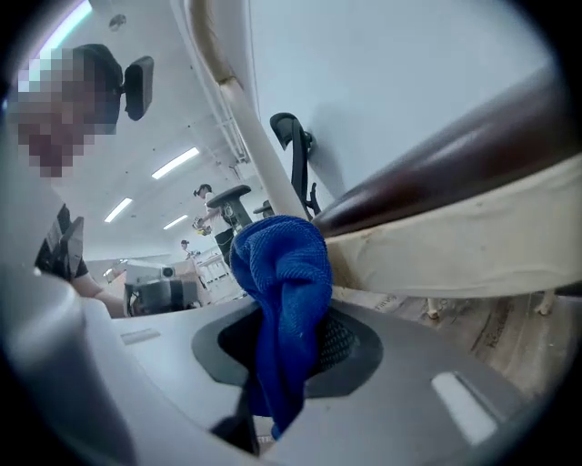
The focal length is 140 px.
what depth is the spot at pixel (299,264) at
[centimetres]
7.8 centimetres
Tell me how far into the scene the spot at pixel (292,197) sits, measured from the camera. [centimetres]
13.0 centimetres
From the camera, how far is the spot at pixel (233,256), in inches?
3.5 inches
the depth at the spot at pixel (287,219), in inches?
3.5 inches
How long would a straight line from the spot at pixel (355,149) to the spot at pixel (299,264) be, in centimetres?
70.6 centimetres
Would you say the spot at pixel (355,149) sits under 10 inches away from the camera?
no
